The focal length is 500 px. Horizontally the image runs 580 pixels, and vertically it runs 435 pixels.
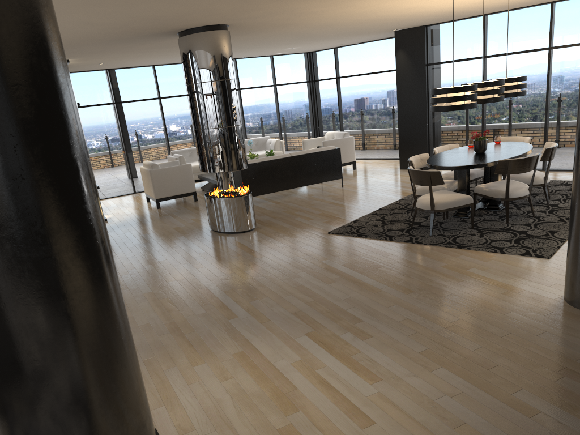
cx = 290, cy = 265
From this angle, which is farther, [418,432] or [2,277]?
[418,432]

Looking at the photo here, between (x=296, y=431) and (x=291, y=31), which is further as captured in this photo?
(x=291, y=31)

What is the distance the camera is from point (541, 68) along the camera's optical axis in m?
8.51

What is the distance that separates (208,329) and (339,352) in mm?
1229

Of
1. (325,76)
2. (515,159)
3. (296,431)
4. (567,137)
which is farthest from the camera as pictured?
(325,76)

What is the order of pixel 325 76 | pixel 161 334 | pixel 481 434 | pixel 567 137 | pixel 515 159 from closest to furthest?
pixel 481 434 → pixel 161 334 → pixel 515 159 → pixel 567 137 → pixel 325 76

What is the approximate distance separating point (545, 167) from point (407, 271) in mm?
5476

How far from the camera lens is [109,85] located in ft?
35.9

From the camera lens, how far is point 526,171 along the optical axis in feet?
19.7

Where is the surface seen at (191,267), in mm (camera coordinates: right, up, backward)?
(-1174, -20, -5976)

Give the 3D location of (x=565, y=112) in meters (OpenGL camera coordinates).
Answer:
(4.67, 2.58, -8.48)

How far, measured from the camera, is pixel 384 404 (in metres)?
3.02

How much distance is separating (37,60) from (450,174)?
6.48 m

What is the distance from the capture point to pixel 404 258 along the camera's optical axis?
5426mm

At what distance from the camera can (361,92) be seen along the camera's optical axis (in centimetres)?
1225

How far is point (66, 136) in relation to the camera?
194cm

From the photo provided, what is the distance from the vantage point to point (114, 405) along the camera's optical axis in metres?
2.26

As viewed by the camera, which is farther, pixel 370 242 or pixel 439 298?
pixel 370 242

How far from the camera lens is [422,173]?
19.2ft

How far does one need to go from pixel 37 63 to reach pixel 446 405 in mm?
2661

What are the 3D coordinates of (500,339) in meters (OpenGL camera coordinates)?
(1.51, -0.53, -3.59)

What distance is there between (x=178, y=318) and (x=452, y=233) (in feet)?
11.2

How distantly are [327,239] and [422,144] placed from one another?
16.1ft
